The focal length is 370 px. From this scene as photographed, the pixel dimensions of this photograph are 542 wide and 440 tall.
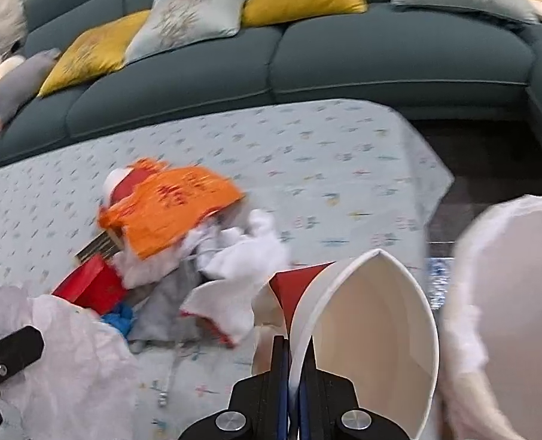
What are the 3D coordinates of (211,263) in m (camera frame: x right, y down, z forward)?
(-0.048, 0.034, 0.292)

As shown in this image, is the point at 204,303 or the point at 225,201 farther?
the point at 225,201

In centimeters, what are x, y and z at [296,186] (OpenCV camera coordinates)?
(2.7, -3.6, 40.0)

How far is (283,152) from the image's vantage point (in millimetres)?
453

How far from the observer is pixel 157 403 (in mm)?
254

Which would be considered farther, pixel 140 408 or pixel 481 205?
pixel 481 205

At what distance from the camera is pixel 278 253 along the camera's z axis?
0.989 ft

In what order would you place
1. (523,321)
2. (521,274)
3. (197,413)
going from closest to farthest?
1. (197,413)
2. (521,274)
3. (523,321)

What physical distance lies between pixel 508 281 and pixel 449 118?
74.4 centimetres

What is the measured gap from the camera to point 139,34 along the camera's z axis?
3.701ft

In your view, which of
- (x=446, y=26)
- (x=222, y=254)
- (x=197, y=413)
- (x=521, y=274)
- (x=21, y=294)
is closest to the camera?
(x=21, y=294)

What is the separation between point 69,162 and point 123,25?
938 mm

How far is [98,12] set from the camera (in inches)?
53.97

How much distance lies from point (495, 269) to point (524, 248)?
3.7 centimetres

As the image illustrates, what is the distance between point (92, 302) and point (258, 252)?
0.515ft

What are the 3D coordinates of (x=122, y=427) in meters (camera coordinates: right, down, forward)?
(-0.085, 0.113, 0.172)

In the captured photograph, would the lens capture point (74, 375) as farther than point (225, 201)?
No

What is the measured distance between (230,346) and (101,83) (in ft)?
3.726

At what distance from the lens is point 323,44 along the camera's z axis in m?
0.882

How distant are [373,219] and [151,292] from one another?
0.721 ft

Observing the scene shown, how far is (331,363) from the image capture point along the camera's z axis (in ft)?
0.460

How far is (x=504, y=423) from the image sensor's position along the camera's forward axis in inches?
6.38

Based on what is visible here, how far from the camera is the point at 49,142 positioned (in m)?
1.113
